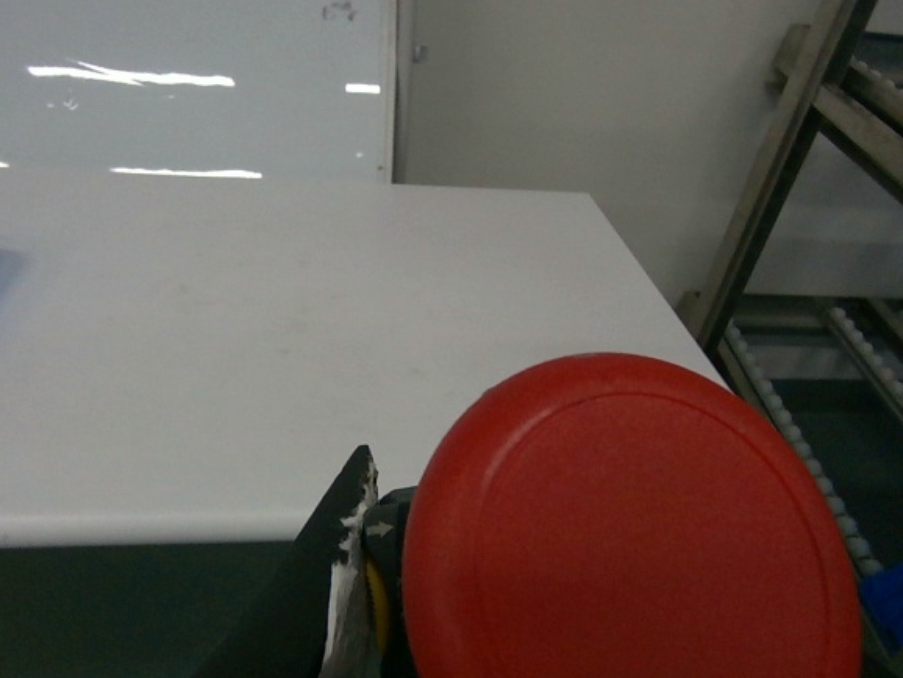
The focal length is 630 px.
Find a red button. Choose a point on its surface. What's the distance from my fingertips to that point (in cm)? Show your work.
Where the fingertips would meet: pixel (498, 473), depth ≈ 10.0 cm
Red button: pixel (630, 524), depth ≈ 6.0 cm
Ahead = object depth - fingertip depth = 6.0 - 10.0 = -4.0 cm
Right of the fingertips ≈ 0.9 cm
Down from the fingertips ≈ -0.4 cm
Straight-line distance = sqrt(ahead^2 + right^2 + down^2) = sqrt((-4.0)^2 + 0.9^2 + (-0.4)^2) = 4.1 cm
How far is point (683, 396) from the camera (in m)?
0.066
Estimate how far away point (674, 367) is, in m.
0.067
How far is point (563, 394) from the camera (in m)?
0.066
